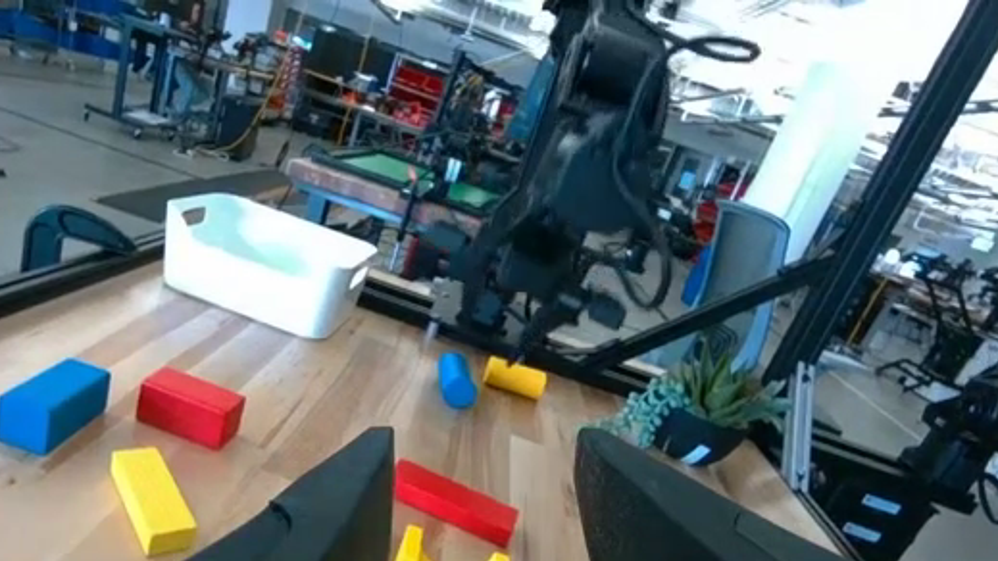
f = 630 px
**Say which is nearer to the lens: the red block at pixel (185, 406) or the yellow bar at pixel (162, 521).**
the yellow bar

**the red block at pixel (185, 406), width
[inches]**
1.6 in

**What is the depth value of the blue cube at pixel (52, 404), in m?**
0.351 m

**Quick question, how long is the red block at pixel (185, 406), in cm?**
6.6 cm

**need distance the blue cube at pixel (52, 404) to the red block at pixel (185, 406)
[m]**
0.075 m

